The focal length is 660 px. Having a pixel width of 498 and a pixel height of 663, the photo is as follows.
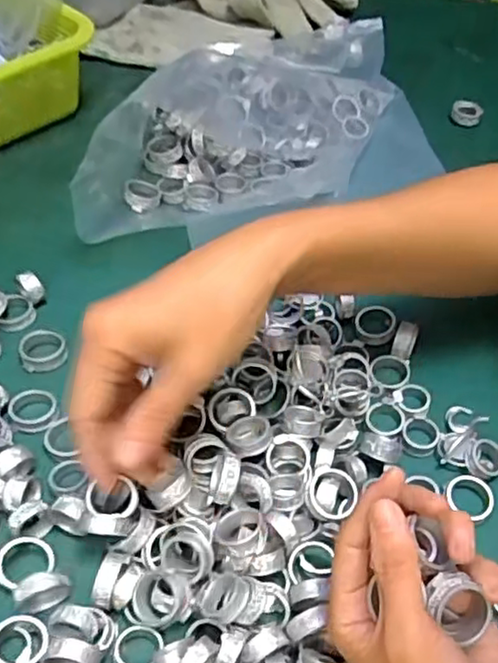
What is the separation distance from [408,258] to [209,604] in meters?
0.20

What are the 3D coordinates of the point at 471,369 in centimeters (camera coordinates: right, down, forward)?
(14.8, 2.6, 42.0)

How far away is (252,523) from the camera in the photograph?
1.082ft

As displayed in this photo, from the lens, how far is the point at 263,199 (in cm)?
55.0

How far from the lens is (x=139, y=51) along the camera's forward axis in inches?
27.92

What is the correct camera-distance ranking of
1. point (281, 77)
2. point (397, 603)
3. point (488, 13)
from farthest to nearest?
point (488, 13) > point (281, 77) > point (397, 603)

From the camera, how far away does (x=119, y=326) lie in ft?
0.95

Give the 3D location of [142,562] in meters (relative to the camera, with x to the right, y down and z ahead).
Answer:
(-0.053, 0.119, 0.335)

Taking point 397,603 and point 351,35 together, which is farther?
point 351,35

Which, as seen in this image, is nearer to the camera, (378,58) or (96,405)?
(96,405)

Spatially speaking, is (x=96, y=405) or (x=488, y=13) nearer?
(x=96, y=405)

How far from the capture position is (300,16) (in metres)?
0.74

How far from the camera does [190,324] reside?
0.29 meters

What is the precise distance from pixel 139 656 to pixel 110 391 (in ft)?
0.42

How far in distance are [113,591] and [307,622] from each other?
0.310ft

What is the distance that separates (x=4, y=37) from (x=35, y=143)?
0.282 feet

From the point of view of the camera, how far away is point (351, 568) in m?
0.27

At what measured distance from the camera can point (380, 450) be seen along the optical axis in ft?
1.19

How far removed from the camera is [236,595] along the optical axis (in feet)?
0.99

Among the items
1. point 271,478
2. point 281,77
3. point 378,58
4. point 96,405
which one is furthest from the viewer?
point 378,58

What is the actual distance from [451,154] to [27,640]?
0.52 meters

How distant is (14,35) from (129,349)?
43.4cm

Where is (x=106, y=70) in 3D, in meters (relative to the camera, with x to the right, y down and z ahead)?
(-0.129, -0.244, 0.706)
